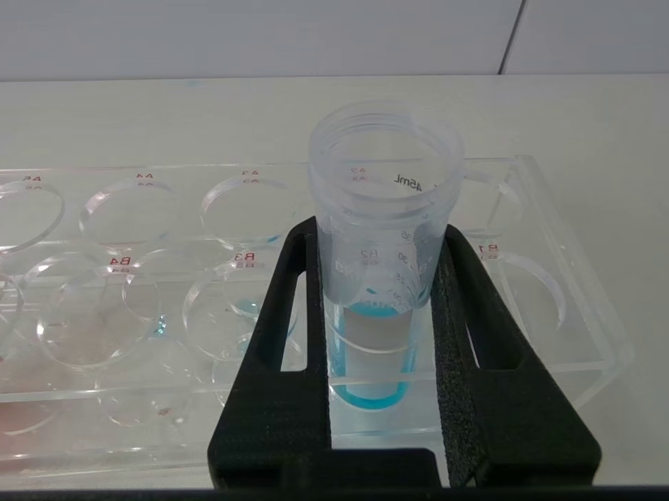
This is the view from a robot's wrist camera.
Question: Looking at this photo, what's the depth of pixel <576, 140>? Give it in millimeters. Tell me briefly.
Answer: In this image, the depth of pixel <576, 140> is roughly 295 millimeters.

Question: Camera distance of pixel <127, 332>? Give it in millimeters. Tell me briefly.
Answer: Pixel <127, 332> sits 201 millimeters from the camera.

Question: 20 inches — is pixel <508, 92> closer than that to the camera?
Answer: yes

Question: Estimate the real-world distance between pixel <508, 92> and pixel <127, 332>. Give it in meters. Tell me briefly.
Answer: The straight-line distance between pixel <508, 92> and pixel <127, 332> is 0.291 meters.

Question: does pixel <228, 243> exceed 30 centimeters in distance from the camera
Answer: no

